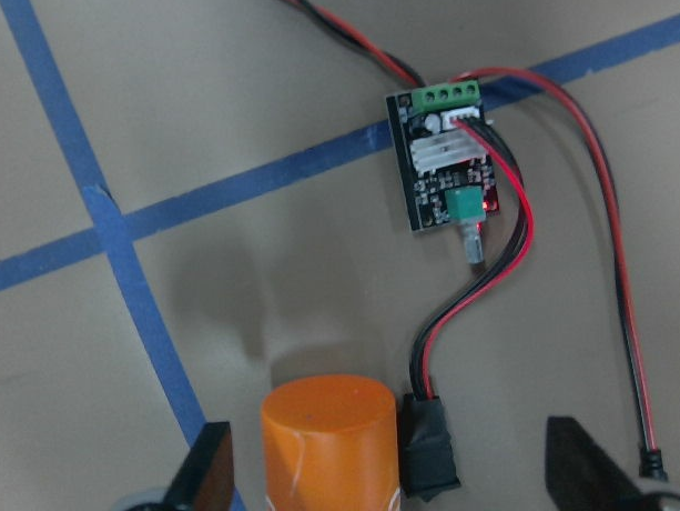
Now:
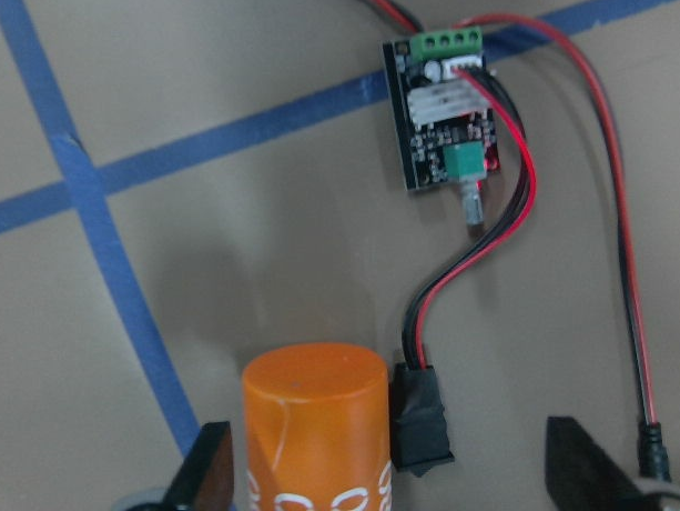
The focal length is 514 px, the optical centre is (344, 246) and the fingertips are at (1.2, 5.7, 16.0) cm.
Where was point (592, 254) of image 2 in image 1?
[590, 290]
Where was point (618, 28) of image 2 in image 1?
[609, 75]
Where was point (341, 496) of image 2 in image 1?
out of view
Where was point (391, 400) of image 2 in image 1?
[399, 429]
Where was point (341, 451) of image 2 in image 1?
[353, 480]
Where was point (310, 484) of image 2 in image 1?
out of view
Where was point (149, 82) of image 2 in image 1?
[171, 136]
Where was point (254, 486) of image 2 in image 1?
[272, 510]
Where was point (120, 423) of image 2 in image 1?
[147, 451]
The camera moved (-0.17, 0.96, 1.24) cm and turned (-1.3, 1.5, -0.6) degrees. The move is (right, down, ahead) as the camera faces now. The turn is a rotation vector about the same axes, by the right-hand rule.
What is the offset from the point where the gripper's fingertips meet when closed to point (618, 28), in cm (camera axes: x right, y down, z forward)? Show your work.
Same point in image 1: (609, 75)
Lens distortion: small
Corrected for the turn = (609, 75) rotated by (1.3, -1.5, 0.6) degrees = (596, 67)
Disparity in y = 67 - 28 = 39 px
Pixels from centre = 67 - 246 = -179 px
Depth = (focal length * move down - pixels from centre * move ahead) / disparity = (514 * 0.96 - (-179) * 1.24) / 39 = (493.44 - (-221.96)) / 39 = 715.4 / 39 = 18.3 cm
Right of the camera = (x - centre x) * depth / focal length = (618 - 344) * 18.3 / 514 = 9.8 cm
Down from the camera = (y - centre y) * depth / focal length = (28 - 246) * 18.3 / 514 = -7.8 cm
From the fingertips = (right, down, depth) - fingertips = (9.8, -7.8, 18.3) - (1.2, 5.7, 16.0) = (8.6, -13.5, 2.3) cm
Between the fingers? no
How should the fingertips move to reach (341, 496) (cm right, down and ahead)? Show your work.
Same point in image 1: out of view, so can't triangulate
Depth ≈ 14.8 cm
Right of the camera = (x - centre x) * depth / focal length = (341 - 344) * 14.8 / 514 = -0.1 cm
Down from the camera = (y - centre y) * depth / focal length = (496 - 246) * 14.8 / 514 = 7.2 cm
From the fingertips = (right, down, depth) - fingertips = (-0.1, 7.2, 14.8) - (1.2, 5.7, 16.0) = (-1.3, 1.5, -1.2) cm
Between the fingers? maybe
